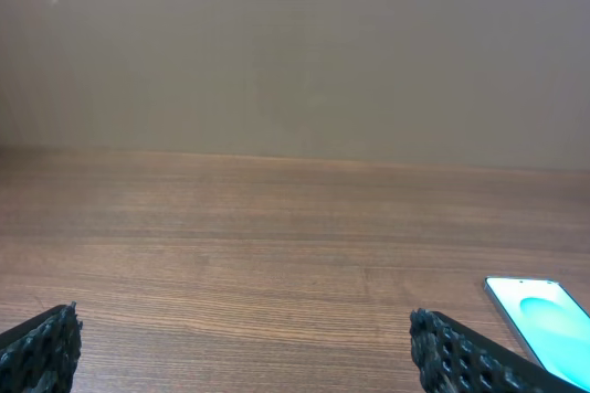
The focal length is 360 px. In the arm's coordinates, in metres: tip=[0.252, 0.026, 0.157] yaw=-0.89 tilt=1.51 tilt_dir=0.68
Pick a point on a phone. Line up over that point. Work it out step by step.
Phone: pixel (560, 337)
Going straight down, the gripper lands: below the picture
Gap right in the picture ≈ 0.259 m
Gap up in the picture ≈ 0.135 m
Picture right, in the arm's axes = (cos(yaw), sin(yaw)) = (cos(-0.89), sin(-0.89)) = (0.629, -0.777)
Picture up, in the arm's axes = (-sin(yaw), cos(yaw)) = (0.777, 0.629)
Move = gap right × picture right + gap up × picture up = 0.259 × (0.629, -0.777) + 0.135 × (0.777, 0.629) = (0.268, -0.116) m
New position = tip + move = (0.252, 0.026) + (0.268, -0.116) = (0.520, -0.090) m
Distance to move = √(0.268² + (-0.116)²) = 0.292 m
Lined up before the move (within 0.02 m)? 0.292 ≥ 0.02, so no
